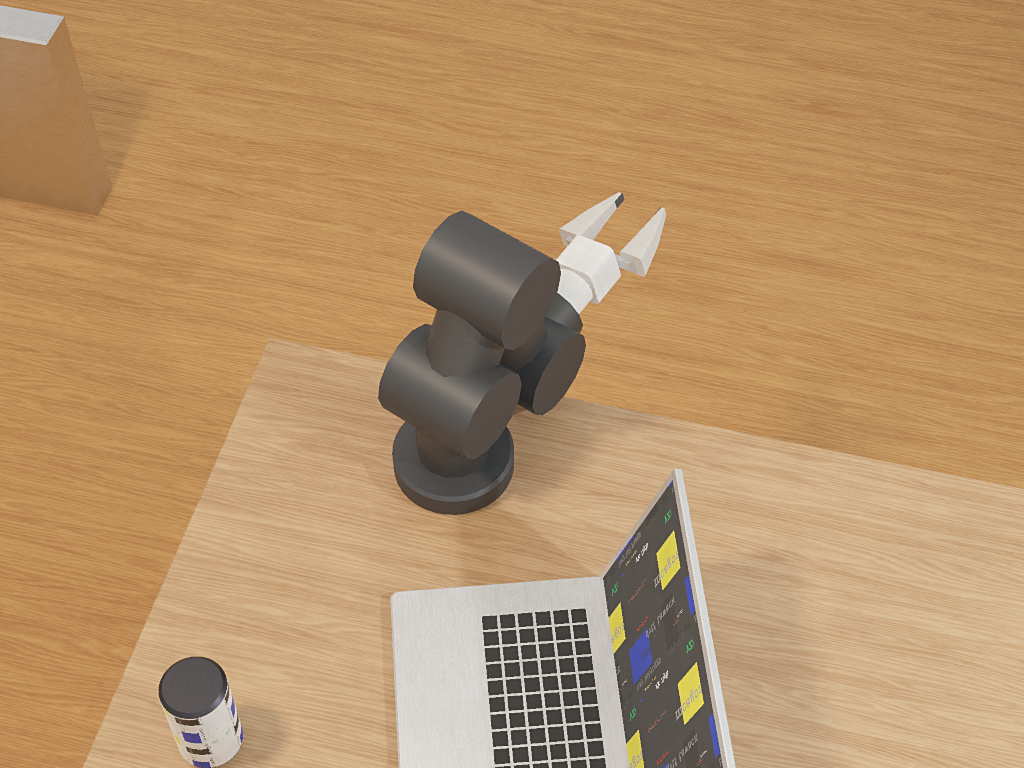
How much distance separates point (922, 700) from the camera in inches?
66.71

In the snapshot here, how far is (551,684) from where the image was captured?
1.69 metres

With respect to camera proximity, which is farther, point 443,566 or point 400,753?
point 443,566

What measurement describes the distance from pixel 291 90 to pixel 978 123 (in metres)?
1.30

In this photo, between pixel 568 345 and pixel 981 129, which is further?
pixel 981 129

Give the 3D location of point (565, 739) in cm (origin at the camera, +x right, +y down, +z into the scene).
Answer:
(5.4, 36.0, 165.6)

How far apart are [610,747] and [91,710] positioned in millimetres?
999

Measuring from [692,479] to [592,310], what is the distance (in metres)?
0.97

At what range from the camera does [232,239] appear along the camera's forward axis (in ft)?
9.51

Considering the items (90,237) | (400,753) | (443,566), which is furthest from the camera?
(90,237)

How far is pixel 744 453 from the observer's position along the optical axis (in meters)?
1.88

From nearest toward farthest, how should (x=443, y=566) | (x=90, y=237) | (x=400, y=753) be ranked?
(x=400, y=753)
(x=443, y=566)
(x=90, y=237)

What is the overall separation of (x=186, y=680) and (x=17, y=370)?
4.242ft

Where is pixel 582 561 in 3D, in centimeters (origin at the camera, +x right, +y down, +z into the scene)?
(7.7, 19.5, 179.5)

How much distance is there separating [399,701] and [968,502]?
2.219 ft

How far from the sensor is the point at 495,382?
1.70 metres

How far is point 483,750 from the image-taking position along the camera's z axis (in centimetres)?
164.9

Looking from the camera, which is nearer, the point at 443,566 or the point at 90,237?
the point at 443,566

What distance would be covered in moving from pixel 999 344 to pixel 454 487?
4.274 ft

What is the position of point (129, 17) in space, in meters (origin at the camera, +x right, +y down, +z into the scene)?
(-0.760, -0.728, 3.253)

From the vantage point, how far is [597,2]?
327.8 centimetres

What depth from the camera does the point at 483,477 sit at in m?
1.82

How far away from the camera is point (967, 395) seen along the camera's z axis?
268.8 cm
